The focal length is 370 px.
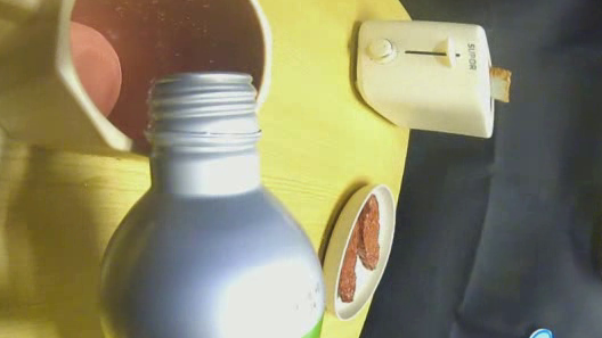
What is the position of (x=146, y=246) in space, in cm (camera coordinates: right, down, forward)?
(-3.6, 2.0, 7.9)

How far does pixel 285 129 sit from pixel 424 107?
0.185m

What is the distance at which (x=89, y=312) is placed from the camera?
8.24 inches

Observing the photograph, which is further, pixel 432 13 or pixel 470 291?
pixel 432 13

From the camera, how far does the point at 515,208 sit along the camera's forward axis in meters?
0.641

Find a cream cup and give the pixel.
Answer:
(73,74)

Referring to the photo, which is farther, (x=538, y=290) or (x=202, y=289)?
(x=538, y=290)

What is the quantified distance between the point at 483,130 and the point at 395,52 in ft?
0.563

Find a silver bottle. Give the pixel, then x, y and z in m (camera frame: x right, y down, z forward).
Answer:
(211,273), at (-0.019, 0.026, 0.076)

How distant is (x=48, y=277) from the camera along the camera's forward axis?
187mm

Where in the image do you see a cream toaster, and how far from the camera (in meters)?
[423, 74], 0.399 meters

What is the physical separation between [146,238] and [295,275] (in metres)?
0.038

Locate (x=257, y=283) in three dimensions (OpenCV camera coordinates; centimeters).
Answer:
(-0.9, 2.9, 7.9)

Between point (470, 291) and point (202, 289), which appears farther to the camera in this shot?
point (470, 291)

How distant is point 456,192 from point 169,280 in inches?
28.13

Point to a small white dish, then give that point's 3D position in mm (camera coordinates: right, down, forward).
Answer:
(361, 248), at (86, 121, 499)

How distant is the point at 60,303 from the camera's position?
192 mm

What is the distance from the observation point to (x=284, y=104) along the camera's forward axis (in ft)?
1.208

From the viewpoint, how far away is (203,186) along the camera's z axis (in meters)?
0.087

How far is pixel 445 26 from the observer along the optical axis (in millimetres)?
411

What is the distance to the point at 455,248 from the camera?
0.675 m
